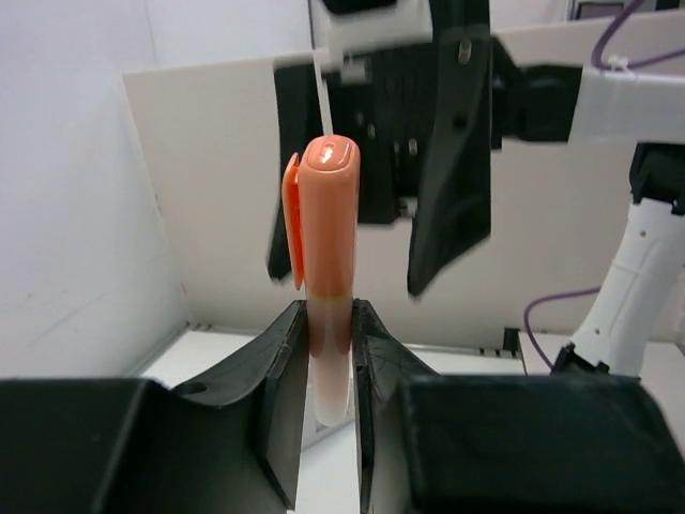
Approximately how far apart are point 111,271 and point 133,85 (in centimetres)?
36.4

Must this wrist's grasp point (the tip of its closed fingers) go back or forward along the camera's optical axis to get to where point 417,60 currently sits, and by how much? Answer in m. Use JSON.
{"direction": "forward", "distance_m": 0.055}

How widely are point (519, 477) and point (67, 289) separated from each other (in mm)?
830

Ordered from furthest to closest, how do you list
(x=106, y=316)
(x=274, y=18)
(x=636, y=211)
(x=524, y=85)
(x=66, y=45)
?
(x=274, y=18) > (x=106, y=316) > (x=66, y=45) > (x=636, y=211) > (x=524, y=85)

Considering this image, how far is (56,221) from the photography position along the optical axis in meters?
0.68

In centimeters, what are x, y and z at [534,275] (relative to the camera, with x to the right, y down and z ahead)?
(35.6, 2.5, 78.3)

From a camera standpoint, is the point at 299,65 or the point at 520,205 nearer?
the point at 299,65

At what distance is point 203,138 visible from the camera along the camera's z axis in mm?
821

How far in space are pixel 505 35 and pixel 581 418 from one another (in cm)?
72.0

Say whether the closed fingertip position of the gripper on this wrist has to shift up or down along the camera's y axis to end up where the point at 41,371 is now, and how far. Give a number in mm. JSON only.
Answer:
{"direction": "down", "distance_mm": 157}

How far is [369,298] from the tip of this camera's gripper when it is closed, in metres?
0.74

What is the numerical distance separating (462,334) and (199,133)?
2.196ft

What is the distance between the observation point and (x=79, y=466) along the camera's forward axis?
0.03m

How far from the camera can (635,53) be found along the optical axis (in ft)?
1.93

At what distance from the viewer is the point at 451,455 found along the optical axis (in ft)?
0.10

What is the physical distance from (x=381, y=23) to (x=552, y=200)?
622 millimetres

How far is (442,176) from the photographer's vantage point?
0.556 feet

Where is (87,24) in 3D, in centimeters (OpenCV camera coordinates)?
(-45.2, -41.6, 72.2)

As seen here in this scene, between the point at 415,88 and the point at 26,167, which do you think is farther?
the point at 26,167

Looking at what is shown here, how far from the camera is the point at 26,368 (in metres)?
0.64

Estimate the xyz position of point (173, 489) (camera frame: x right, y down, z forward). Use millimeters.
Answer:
(-16, 22, 40)

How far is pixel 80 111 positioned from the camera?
0.72 m

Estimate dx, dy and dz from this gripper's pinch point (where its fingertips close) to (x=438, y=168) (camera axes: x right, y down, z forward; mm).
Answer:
(44, -55, 22)

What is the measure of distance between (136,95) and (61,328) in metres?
0.46

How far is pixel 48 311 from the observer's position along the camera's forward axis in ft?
2.21

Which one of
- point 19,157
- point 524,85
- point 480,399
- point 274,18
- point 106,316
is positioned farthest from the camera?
point 274,18
